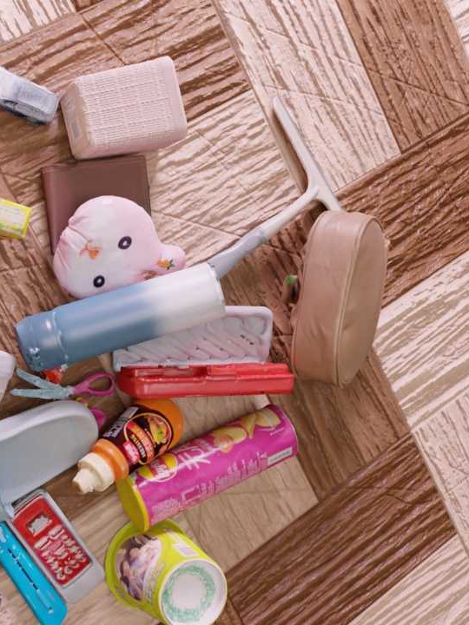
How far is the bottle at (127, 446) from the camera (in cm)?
87.3
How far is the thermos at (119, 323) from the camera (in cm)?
84.4
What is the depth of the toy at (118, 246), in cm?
87.6
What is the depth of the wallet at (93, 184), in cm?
89.5
